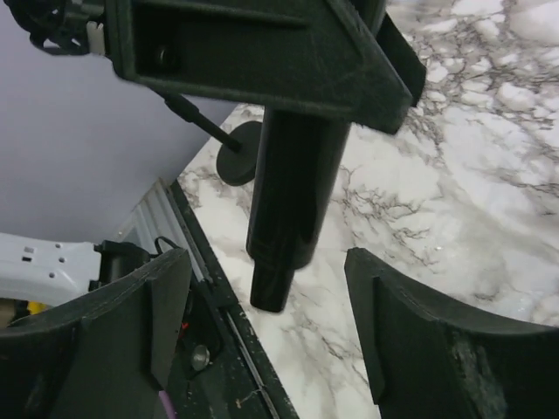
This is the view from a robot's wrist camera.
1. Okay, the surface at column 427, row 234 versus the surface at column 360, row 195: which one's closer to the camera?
The surface at column 427, row 234.
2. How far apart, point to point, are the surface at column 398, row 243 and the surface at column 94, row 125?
0.515 metres.
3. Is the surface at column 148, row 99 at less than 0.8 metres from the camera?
Yes.
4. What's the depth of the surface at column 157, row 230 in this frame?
0.616 metres.
